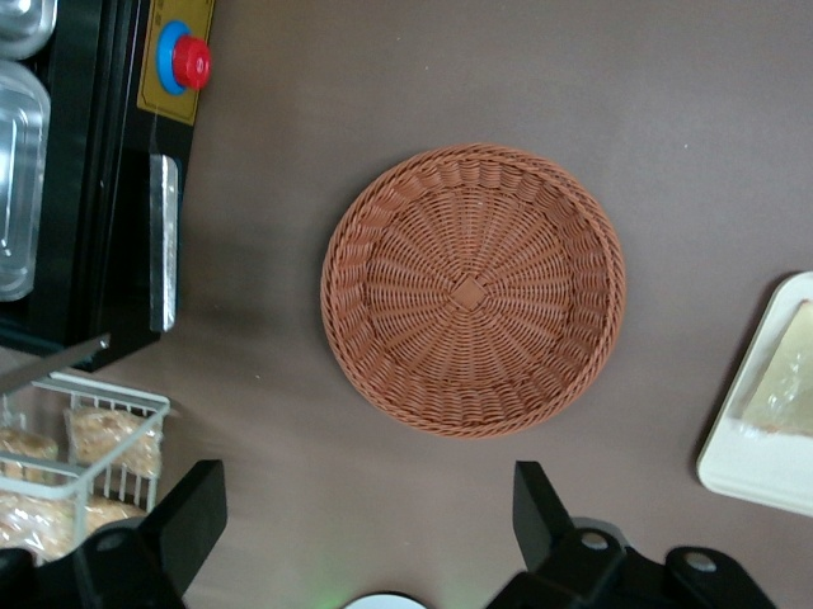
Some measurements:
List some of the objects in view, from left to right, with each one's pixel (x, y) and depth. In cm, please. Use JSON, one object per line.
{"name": "clear plastic container", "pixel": [24, 103], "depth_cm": 39.7}
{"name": "plastic-wrapped bread", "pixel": [45, 528], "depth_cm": 52.8}
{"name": "white plastic basket", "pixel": [71, 481], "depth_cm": 42.5}
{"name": "plastic-wrapped bread", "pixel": [94, 433], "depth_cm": 55.2}
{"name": "plastic-wrapped bread", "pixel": [100, 511], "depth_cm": 57.5}
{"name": "brown wicker basket", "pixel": [469, 291], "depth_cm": 51.8}
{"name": "white tray", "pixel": [772, 470], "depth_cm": 56.0}

